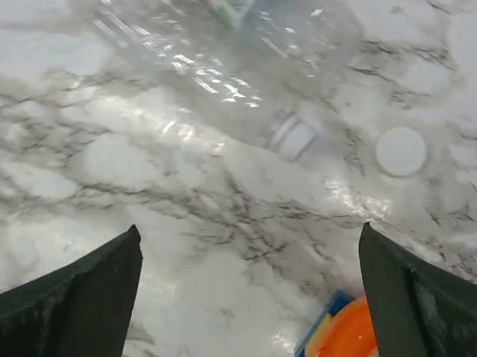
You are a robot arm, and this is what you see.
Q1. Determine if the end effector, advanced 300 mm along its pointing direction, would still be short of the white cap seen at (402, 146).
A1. No

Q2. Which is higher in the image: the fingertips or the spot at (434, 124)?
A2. The spot at (434, 124)

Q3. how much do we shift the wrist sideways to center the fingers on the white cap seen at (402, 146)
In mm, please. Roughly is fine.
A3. right 111

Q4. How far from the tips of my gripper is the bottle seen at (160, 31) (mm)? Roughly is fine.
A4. 261

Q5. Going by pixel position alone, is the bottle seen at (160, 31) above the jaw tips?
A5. Yes

